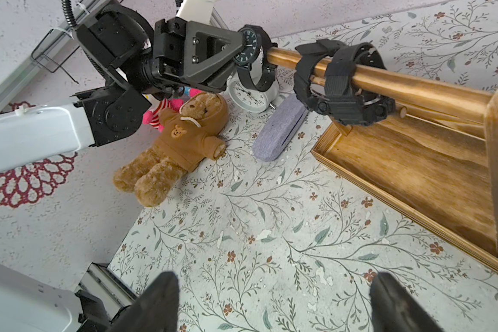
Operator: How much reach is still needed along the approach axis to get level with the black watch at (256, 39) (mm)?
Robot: 261
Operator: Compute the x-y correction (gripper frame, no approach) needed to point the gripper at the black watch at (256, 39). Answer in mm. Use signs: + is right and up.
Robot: -23, 25
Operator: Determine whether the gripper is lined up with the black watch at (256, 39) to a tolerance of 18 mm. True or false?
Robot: False
